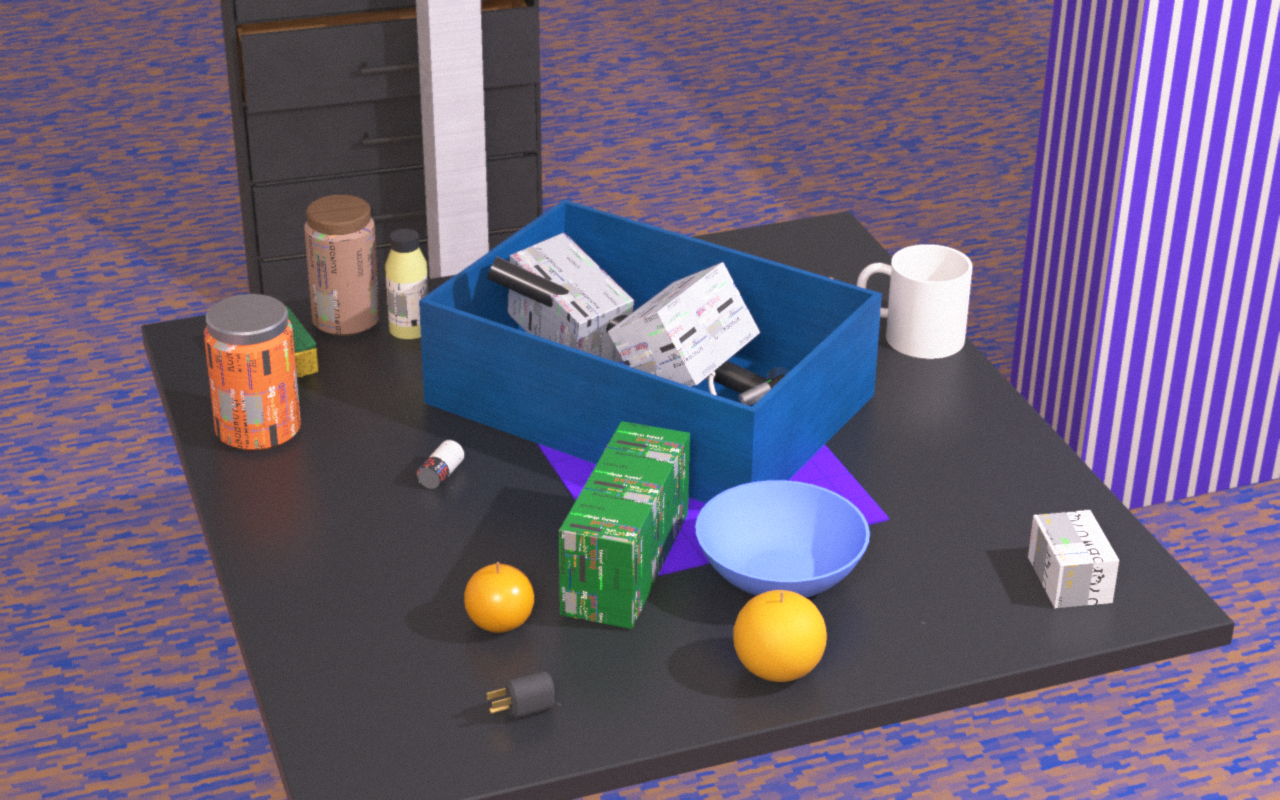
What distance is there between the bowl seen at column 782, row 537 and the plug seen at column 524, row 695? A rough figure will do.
0.3m
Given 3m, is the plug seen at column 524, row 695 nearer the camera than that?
yes
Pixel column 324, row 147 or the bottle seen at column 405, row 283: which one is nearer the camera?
the bottle seen at column 405, row 283
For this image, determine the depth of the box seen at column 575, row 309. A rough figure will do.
2.2m
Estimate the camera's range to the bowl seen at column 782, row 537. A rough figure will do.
2.0m
